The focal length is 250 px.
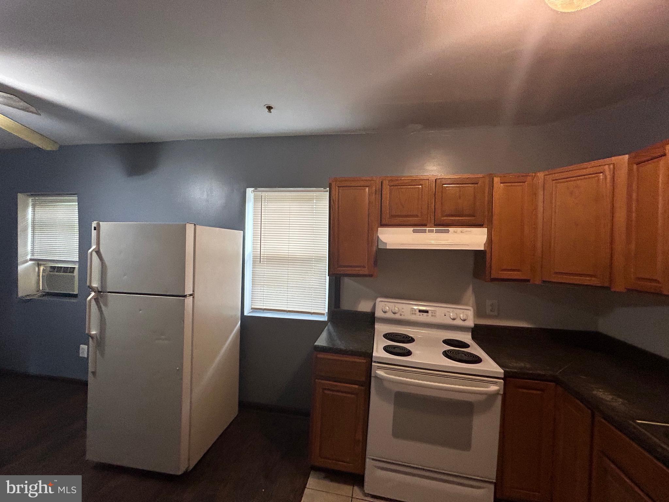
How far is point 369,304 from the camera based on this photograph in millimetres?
2125

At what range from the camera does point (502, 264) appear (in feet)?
5.55

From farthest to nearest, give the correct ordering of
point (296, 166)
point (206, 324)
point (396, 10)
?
point (296, 166) → point (206, 324) → point (396, 10)

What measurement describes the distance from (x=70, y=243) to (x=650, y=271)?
15.3 ft

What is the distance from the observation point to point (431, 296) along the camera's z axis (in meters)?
2.04

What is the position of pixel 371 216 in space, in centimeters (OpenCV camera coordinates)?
(28, -25, 184)

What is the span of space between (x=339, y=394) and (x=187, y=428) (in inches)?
38.8

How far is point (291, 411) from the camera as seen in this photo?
7.30 feet

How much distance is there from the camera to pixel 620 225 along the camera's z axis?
1360mm

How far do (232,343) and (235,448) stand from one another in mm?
744

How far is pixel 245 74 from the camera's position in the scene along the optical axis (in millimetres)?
1438

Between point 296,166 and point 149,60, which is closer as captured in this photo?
point 149,60

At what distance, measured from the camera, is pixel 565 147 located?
6.08 ft

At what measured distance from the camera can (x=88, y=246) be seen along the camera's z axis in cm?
261

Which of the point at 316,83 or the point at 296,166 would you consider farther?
the point at 296,166

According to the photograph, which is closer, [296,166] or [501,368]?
[501,368]

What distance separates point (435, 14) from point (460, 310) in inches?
68.3

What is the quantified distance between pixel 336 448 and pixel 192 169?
8.49ft

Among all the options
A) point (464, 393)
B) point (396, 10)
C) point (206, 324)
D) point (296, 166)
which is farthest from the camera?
point (296, 166)

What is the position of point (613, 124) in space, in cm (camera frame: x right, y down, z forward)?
(189, -86, 169)

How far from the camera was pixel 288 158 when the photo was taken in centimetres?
224

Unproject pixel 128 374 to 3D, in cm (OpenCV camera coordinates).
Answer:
(-131, 79, 158)

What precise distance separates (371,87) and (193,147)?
180 centimetres
